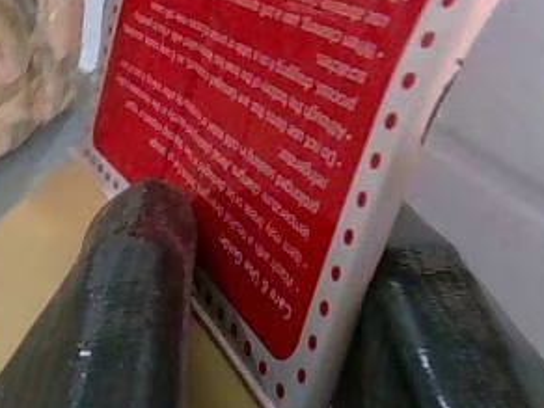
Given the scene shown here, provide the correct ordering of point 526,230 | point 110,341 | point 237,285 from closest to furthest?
point 110,341 → point 237,285 → point 526,230

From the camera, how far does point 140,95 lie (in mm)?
114

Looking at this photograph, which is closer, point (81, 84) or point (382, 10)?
point (382, 10)

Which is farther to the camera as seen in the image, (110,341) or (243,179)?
(243,179)

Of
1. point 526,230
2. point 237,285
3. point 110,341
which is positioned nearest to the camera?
point 110,341

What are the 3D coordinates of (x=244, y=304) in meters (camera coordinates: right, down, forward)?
(-0.003, 0.011, 0.087)

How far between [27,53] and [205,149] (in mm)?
53

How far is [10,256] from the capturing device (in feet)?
0.409

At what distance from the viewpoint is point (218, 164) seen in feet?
0.305

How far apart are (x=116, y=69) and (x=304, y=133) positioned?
54 mm

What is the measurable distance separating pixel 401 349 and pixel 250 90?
0.036 meters

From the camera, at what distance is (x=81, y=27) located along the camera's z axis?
13.3 cm

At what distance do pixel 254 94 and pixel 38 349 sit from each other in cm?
3.9

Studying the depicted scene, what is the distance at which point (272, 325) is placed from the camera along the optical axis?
83 mm

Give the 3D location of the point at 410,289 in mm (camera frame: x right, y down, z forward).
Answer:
(12, 7, 69)

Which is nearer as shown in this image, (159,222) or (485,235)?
(159,222)

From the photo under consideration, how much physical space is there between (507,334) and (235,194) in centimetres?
3.4

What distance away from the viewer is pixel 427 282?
0.227 ft

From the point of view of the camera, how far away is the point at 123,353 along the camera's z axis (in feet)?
0.202

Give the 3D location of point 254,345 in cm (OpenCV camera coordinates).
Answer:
(-0.2, 1.6, 8.6)

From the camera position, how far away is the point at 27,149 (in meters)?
0.140

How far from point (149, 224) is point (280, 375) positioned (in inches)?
0.86

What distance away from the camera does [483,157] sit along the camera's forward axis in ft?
0.413
